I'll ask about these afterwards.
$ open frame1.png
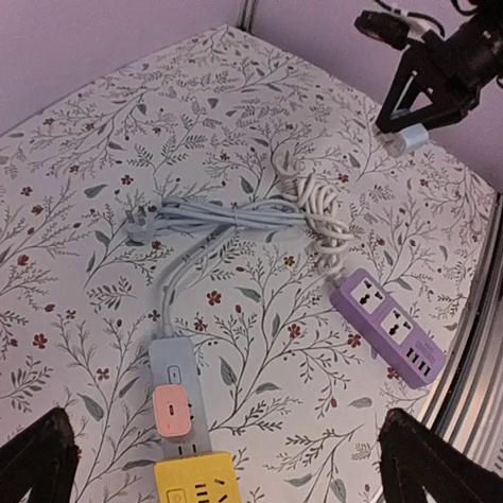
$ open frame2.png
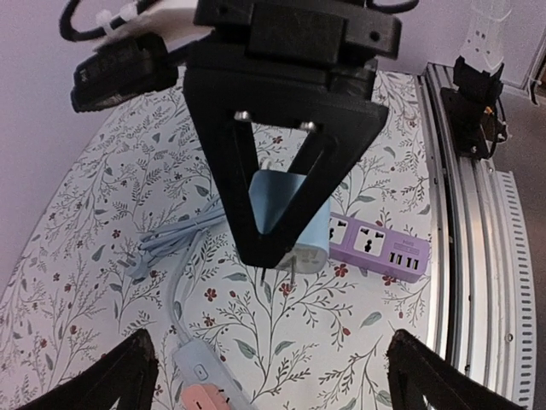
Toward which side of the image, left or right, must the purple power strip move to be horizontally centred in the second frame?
left
